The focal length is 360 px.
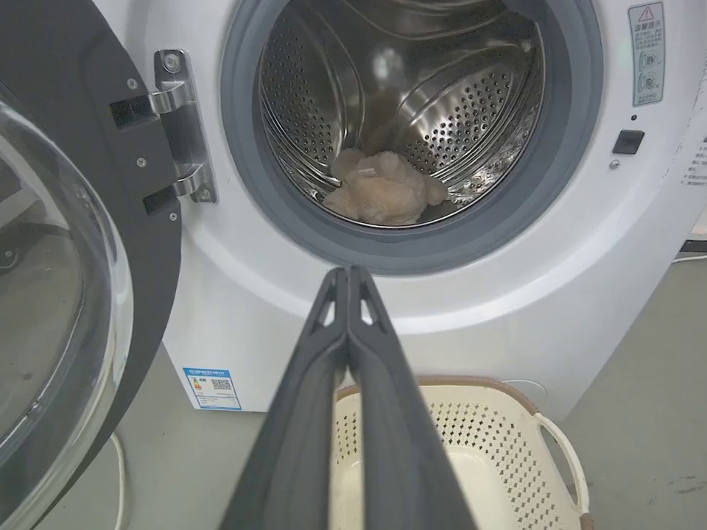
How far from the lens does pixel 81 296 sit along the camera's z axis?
0.866 feet

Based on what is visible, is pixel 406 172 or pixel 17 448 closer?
pixel 17 448

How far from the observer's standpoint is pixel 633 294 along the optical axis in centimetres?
40.4

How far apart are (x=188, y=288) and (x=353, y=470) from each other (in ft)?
1.13

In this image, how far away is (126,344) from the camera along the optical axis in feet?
0.80

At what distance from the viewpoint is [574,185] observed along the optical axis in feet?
1.15

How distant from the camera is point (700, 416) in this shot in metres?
0.61

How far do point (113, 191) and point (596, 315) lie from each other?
0.51m

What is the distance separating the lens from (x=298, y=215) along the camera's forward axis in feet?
1.29

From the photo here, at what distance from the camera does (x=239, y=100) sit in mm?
313

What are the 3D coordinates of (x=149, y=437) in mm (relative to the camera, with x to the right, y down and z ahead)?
(-332, 280, 583)

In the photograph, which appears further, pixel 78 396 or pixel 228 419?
pixel 228 419

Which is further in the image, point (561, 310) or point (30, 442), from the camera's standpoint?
point (561, 310)

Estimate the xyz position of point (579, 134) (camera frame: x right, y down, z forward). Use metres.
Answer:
(0.203, -0.118, 0.314)

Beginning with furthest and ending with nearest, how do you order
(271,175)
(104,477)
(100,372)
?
(104,477), (271,175), (100,372)

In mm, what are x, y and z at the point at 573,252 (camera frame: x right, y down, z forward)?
(242, -13, 390)

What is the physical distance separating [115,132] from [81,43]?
0.191 ft

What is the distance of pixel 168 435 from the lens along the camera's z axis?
1.923 feet

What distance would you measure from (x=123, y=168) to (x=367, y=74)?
19.29 inches

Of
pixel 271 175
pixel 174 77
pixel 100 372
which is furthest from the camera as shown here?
pixel 271 175

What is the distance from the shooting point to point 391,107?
26.09 inches

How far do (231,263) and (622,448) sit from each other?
0.67 metres

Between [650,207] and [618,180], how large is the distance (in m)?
0.04
